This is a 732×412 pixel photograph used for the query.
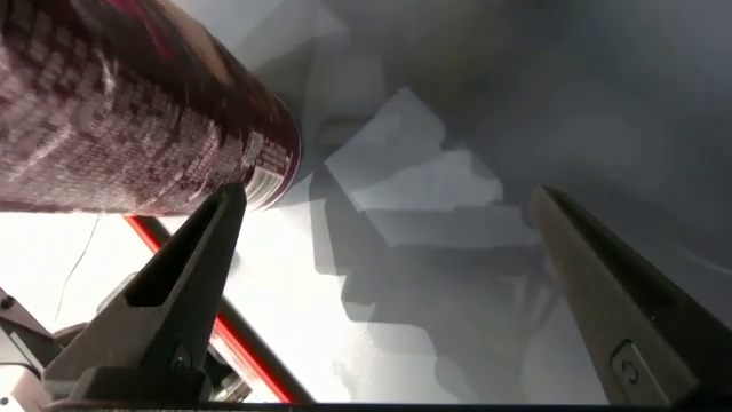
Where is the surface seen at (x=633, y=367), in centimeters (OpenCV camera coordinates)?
(5.5, 3.3, 7.6)

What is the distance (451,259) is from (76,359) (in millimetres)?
149

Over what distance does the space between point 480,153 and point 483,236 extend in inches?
1.57

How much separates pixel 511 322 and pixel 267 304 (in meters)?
0.120

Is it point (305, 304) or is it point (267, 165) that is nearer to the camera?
point (267, 165)

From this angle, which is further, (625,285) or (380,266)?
(380,266)

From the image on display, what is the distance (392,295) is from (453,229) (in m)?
0.044

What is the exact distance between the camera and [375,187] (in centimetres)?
18.5

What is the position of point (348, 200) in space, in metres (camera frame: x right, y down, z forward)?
(-0.008, -0.002, 0.188)

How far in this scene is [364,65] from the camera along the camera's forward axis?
184 millimetres

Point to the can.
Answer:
(126,115)

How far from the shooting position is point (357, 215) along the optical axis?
0.615 ft

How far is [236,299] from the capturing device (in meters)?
0.189

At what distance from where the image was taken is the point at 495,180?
17.8cm

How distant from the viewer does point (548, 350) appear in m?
0.172

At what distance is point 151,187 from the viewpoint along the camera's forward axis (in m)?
0.093

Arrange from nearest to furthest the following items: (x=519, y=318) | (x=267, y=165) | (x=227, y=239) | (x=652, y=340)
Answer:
(x=652, y=340) → (x=227, y=239) → (x=267, y=165) → (x=519, y=318)

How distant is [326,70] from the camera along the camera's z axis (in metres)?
0.183
